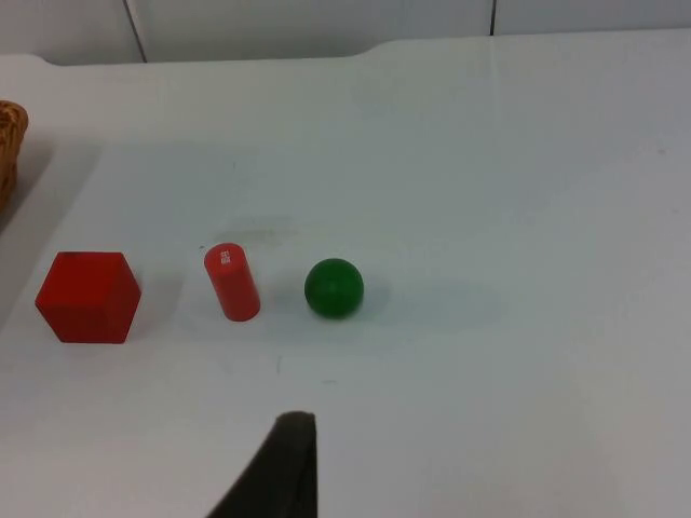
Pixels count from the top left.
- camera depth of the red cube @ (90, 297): 17.9 inches
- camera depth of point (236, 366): 18.3 inches
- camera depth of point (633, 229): 20.5 inches
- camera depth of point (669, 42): 27.0 inches
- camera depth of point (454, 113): 25.0 inches
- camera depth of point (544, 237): 20.6 inches
